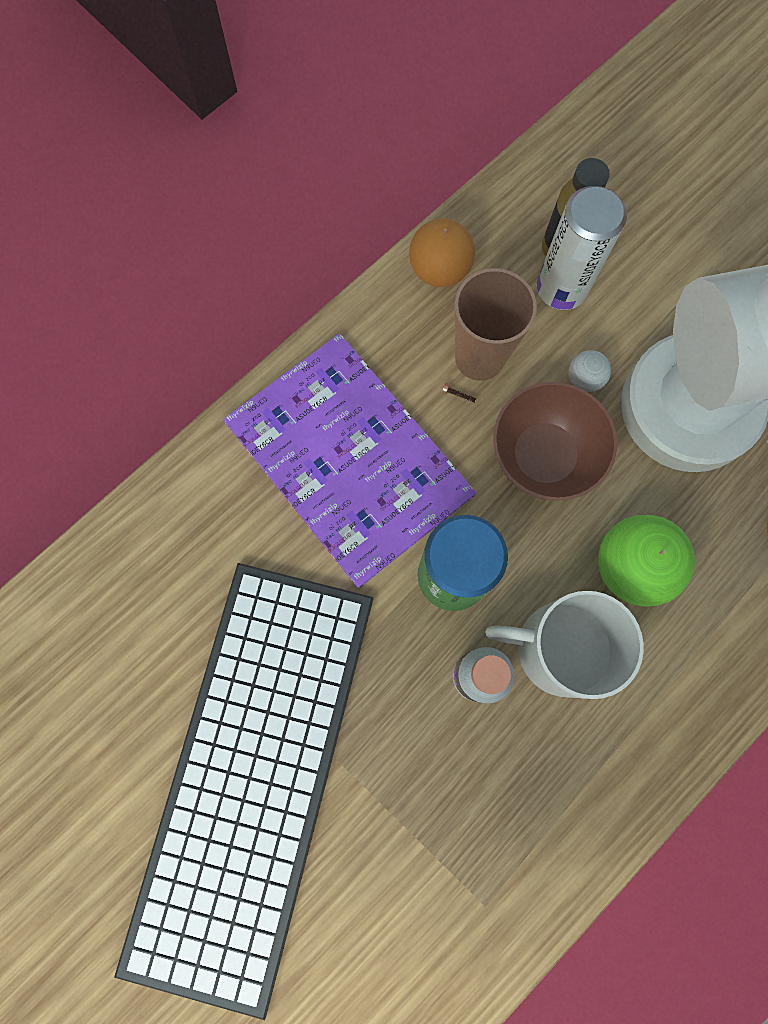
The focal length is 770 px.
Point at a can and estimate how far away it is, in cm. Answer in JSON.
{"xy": [462, 562], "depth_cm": 60.5}
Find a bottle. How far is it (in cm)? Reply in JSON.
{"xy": [483, 675], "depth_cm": 61.4}
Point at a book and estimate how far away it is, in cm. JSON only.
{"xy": [349, 459], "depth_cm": 74.1}
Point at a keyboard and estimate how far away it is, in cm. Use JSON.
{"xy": [246, 793], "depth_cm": 67.1}
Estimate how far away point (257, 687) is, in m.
0.69
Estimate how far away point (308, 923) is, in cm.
66.2
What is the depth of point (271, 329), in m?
1.70
